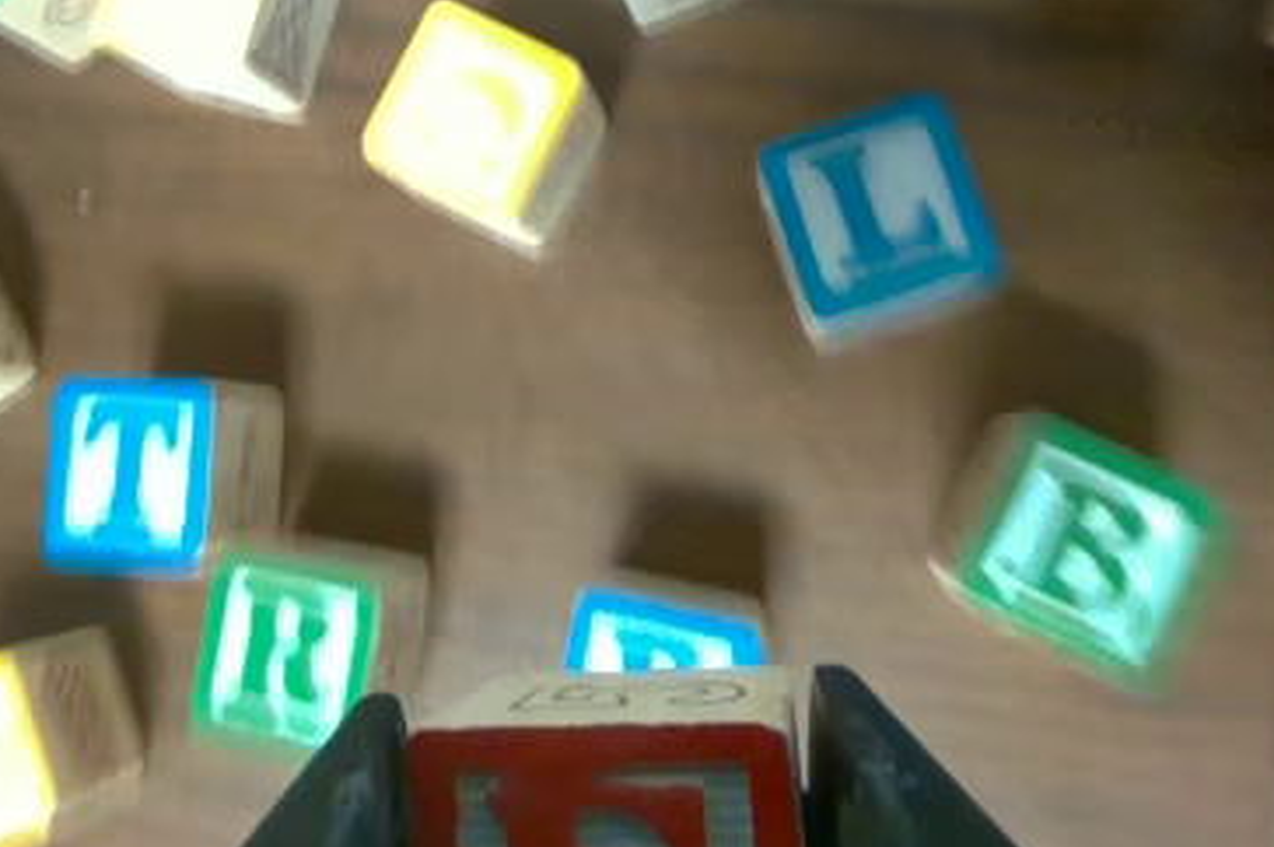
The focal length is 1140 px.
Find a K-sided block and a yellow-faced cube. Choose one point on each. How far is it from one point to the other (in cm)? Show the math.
K-sided block: at (5, 743), depth: about 19.5 cm
Yellow-faced cube: at (488, 127), depth: about 19.0 cm
Gap in the image plane: about 13.5 cm
Depth gap = 19.5 - 19.0 = 0.5 cm
Distance = sqrt(gap in the image plane^2 + depth gap^2) = sqrt(13.5^2 + 0.5^2) = 13.5 cm
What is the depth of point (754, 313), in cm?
21.1
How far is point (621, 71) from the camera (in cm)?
21.8
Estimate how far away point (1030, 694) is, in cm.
19.7
